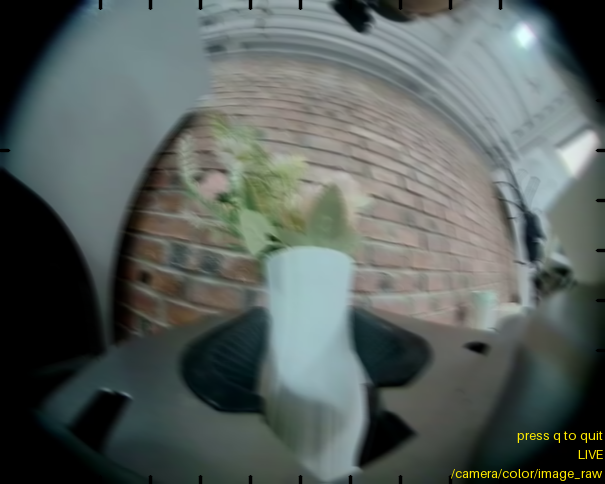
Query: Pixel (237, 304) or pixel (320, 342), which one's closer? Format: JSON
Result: {"value": "pixel (320, 342)"}
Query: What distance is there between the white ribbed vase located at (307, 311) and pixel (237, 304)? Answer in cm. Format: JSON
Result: {"value_cm": 22.0}
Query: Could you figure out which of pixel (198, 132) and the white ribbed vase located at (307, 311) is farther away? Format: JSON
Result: {"value": "pixel (198, 132)"}
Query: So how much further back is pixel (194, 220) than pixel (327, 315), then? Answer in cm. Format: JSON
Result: {"value_cm": 18.0}
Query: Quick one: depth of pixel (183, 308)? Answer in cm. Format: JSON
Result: {"value_cm": 21.5}
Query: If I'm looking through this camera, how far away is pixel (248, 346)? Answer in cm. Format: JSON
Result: {"value_cm": 6.5}
